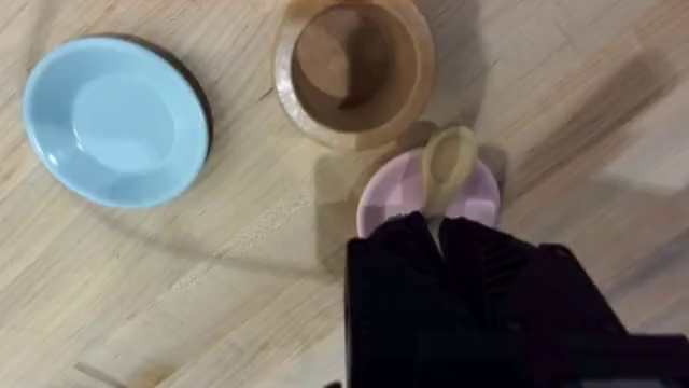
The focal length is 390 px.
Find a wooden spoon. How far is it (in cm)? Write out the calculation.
Position in the image: (447, 162)
Endpoints: (450, 125), (450, 204)
Span in pixels = 204 - 125 = 79 px
Physical span ≈ 4.2 cm
Depth = focal length · physical span / span in pixels = 390 · 4.2 / 79 = 20.7 cm
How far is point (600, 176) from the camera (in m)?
0.226
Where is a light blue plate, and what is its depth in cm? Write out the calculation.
Position in the image: (114, 119)
Endpoints: (117, 33), (117, 206)
Span in pixels = 206 - 33 = 173 px
Physical span ≈ 8.0 cm
Depth = focal length · physical span / span in pixels = 390 · 8.0 / 173 = 18.0 cm
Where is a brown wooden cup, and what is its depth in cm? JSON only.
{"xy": [353, 70], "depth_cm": 18.5}
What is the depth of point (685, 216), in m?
0.243
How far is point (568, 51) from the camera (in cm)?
19.7
